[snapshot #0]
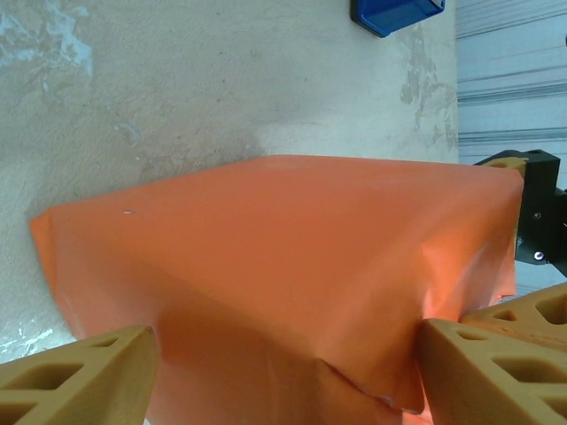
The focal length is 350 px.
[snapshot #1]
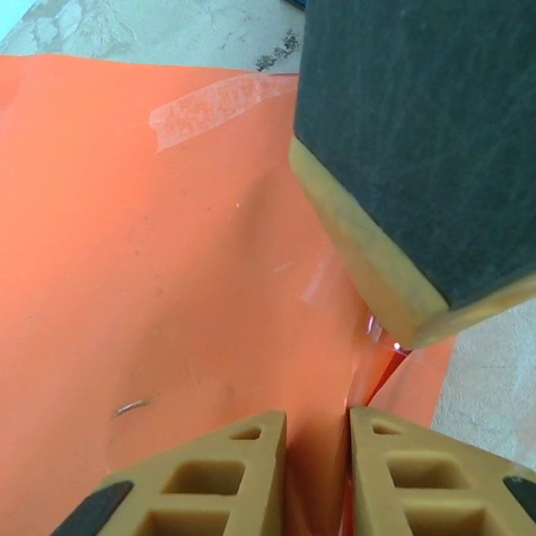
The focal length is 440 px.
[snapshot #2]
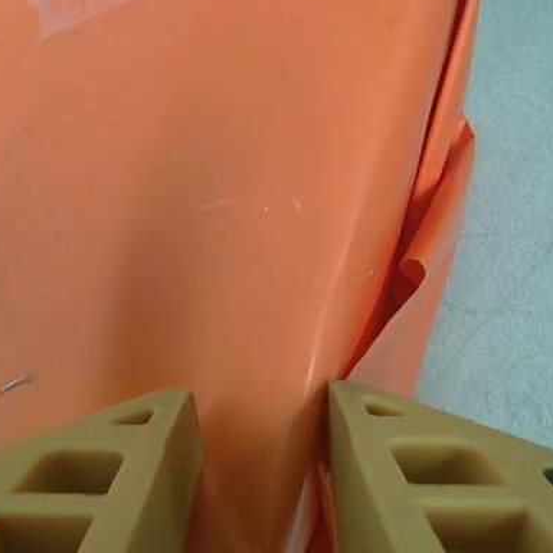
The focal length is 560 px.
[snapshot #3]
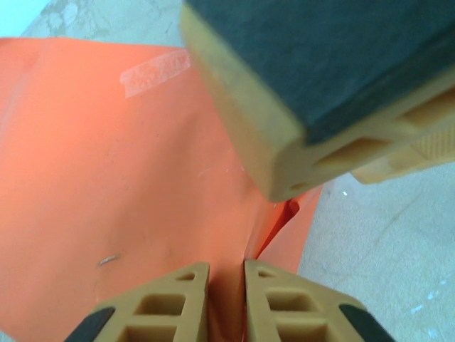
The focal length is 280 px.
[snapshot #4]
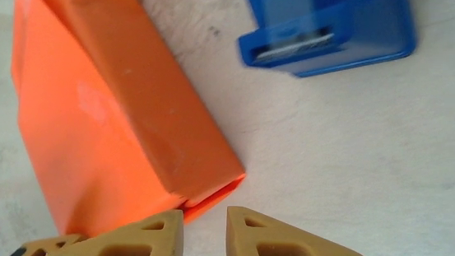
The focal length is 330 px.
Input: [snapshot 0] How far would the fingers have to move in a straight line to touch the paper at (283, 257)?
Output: 2.3 centimeters
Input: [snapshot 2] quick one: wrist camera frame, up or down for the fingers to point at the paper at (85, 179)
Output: up
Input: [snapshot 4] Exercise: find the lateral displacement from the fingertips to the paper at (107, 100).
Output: 6.0 centimeters to the left
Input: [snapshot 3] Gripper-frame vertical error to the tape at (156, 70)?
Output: 5.2 centimeters up
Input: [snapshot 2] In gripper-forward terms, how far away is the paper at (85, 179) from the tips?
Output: 2.8 centimeters
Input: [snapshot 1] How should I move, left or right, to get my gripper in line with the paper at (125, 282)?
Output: left
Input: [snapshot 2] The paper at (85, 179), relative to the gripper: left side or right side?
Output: left
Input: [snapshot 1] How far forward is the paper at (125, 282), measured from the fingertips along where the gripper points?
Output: 5.6 centimeters
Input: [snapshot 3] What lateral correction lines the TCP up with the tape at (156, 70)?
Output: 4.2 centimeters to the left
